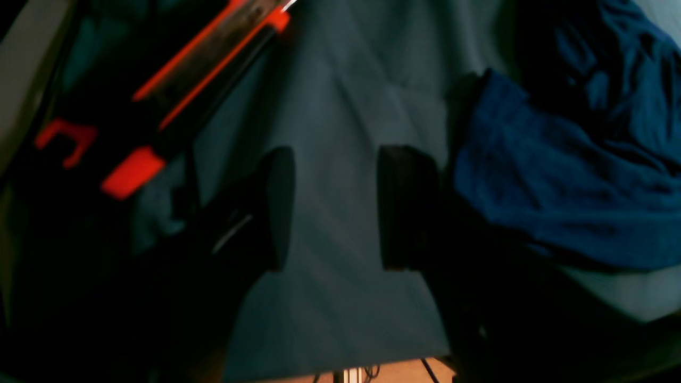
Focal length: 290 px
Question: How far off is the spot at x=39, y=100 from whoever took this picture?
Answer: 134 mm.

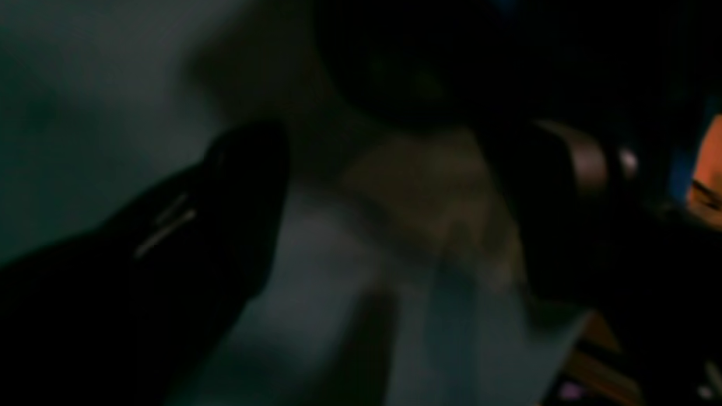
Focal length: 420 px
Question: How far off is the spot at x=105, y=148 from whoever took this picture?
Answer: 106 mm.

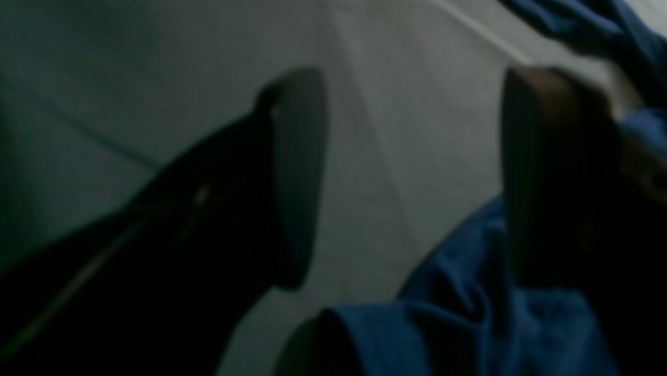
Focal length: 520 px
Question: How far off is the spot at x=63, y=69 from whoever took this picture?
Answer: 202 mm.

